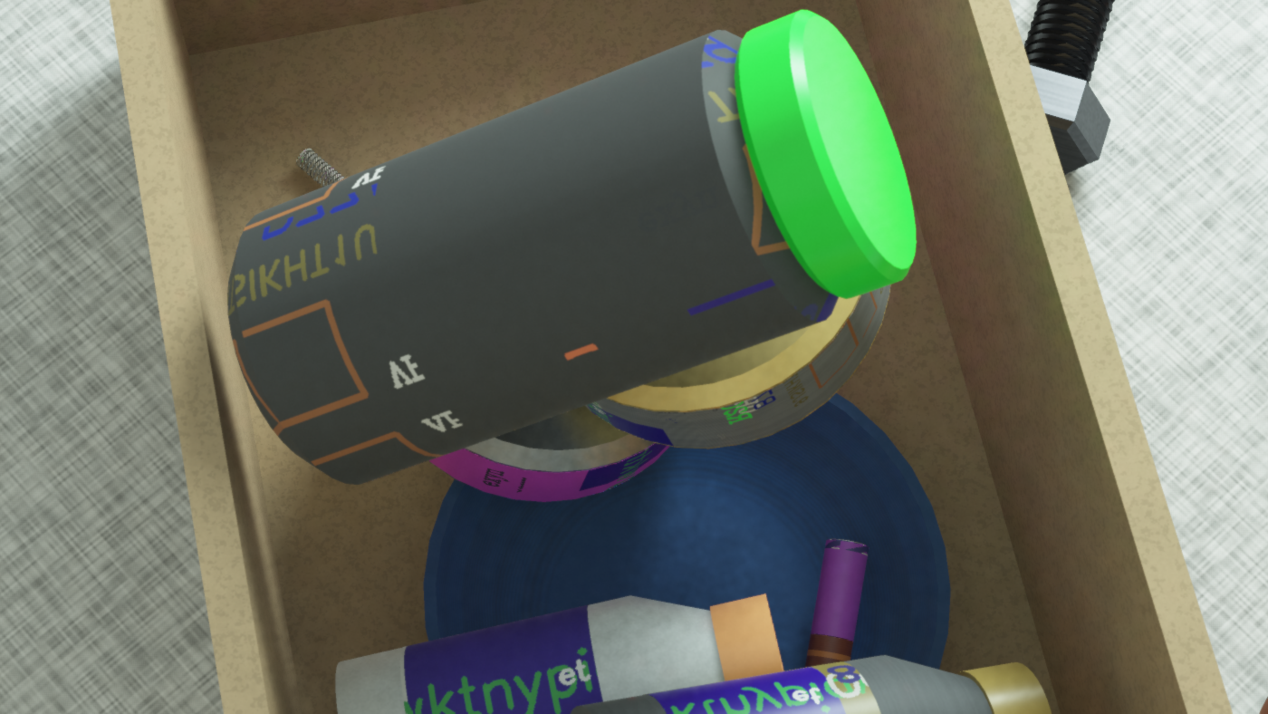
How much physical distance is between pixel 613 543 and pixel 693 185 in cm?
17.8

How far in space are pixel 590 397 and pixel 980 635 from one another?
0.161 metres

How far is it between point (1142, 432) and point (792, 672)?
9.1cm

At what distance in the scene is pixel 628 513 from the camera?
2.338ft

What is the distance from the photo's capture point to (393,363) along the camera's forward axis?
1.899 feet

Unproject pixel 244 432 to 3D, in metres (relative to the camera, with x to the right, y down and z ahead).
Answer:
(-0.094, 0.018, 0.682)

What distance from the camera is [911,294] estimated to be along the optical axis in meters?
0.742

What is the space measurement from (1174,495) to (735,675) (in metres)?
0.152

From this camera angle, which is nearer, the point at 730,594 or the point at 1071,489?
the point at 1071,489

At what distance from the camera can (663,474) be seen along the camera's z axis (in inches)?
28.19

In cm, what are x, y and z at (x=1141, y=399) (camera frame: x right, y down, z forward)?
(13.1, 1.1, 73.3)

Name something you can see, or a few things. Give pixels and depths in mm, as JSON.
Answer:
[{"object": "jar", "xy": [571, 250], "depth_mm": 561}]

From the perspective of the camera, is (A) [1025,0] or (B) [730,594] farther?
(A) [1025,0]

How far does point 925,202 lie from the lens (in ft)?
2.421

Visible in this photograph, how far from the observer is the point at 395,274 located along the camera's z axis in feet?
1.888

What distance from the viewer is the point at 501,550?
2.303 ft

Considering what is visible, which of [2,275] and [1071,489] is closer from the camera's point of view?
[1071,489]

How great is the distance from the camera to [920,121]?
72.3cm
